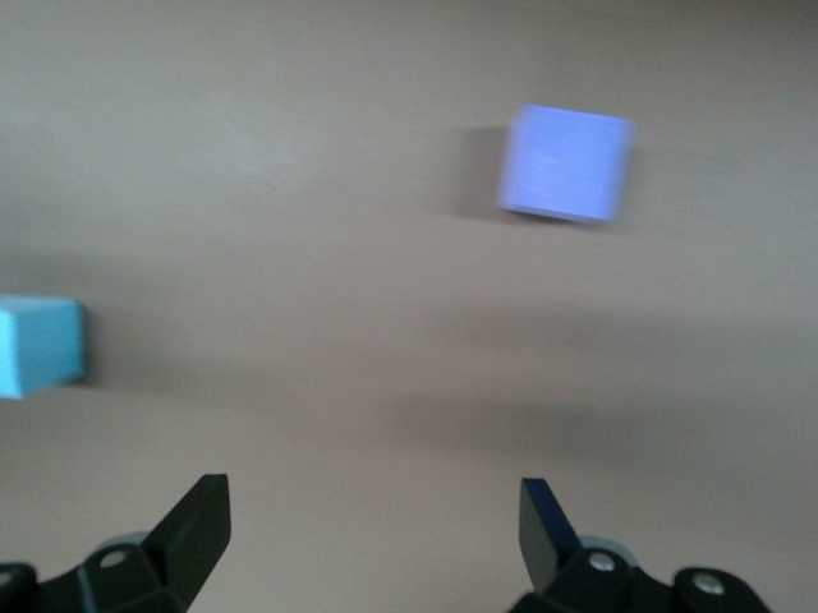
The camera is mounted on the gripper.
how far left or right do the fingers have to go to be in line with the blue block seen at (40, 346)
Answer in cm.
25.8 cm to the left
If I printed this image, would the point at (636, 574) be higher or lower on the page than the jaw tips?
lower
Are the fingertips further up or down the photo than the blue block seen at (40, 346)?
down
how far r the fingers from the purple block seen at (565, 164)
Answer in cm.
22.4 cm
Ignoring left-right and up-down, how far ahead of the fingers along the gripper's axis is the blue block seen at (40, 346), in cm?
19.7 cm
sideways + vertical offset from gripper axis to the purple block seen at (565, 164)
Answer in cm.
10.5 cm to the right and 13.1 cm up
